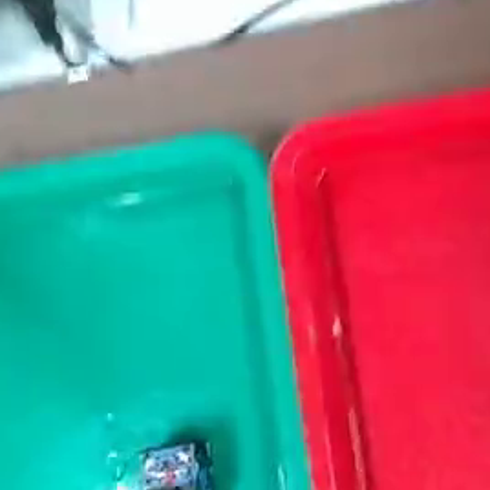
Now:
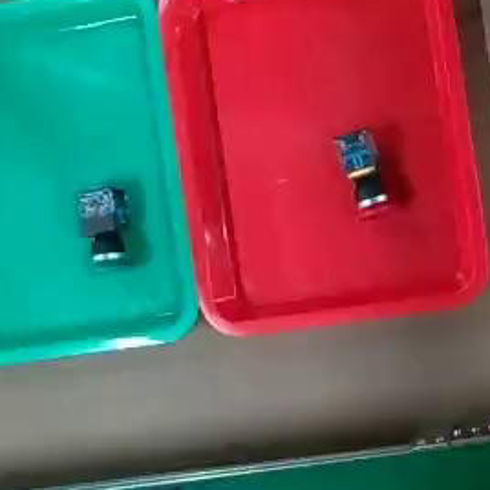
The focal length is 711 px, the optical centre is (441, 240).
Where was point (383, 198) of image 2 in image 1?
out of view
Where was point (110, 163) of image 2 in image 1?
[188, 397]
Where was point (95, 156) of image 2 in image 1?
[165, 386]
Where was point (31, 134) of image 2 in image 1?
[69, 353]
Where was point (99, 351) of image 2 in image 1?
out of view
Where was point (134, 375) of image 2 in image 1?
out of view
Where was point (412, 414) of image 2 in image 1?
out of view
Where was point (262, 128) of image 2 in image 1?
[420, 345]
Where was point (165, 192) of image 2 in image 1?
[272, 442]
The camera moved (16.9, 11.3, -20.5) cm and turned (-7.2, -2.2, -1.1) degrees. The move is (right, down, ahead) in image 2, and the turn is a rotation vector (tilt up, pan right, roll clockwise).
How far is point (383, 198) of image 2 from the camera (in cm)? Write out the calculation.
Match in image 1: out of view, so can't triangulate
Depth ~ 61.8 cm
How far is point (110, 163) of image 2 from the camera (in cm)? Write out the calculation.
Match in image 1: (188, 397)
Lens distortion: small
Corrected for the turn = (188, 397) rotated by (7.2, 2.2, 1.1) degrees = (221, 300)
Disparity in y = 300 - 163 = 137 px
Pixels from centre = 300 - 240 = 60 px
Depth = (focal length * move down - pixels from centre * move ahead) / disparity = (711 * 11.3 - 60 * (-20.5)) / 137 = (8034.3 - (-1230)) / 137 = 9264.3 / 137 = 67.6 cm
